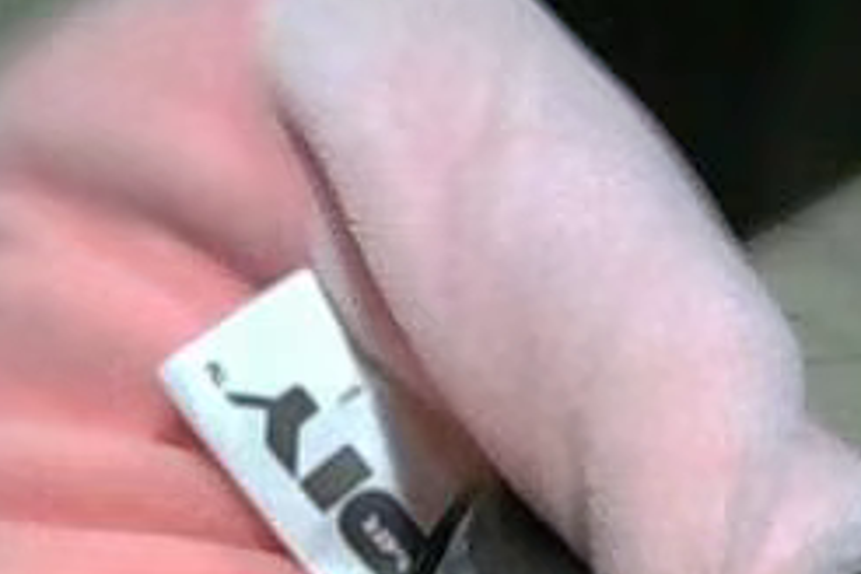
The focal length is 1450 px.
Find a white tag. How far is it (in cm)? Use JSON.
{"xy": [327, 446], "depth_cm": 11.2}
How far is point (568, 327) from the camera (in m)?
0.09
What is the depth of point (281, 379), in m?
0.11
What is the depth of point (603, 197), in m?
0.10
